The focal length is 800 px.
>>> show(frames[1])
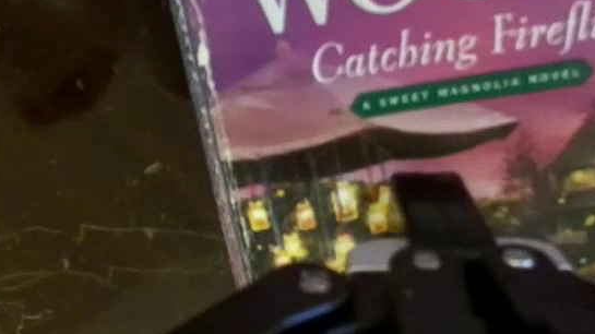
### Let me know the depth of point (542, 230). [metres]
0.170 meters.

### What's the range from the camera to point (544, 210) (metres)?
0.168 meters.

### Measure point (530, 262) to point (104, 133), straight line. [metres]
0.107 meters.

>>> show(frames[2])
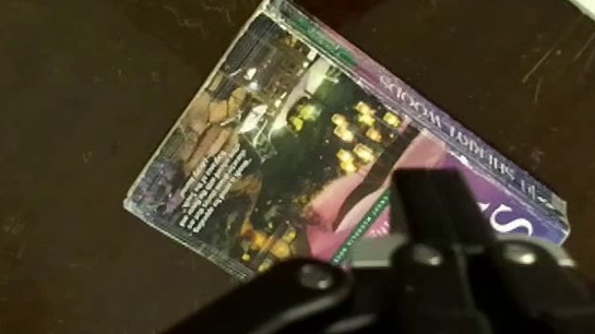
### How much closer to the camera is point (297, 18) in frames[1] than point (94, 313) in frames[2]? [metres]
0.264 meters.

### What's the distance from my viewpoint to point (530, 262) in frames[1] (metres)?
0.128 meters.

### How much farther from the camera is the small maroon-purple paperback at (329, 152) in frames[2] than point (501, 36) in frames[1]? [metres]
0.225 meters.

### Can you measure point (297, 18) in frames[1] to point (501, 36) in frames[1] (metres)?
0.039 meters.

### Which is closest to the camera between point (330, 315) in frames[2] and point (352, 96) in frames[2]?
Point (330, 315) in frames[2].

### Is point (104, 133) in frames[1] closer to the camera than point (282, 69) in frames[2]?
Yes.

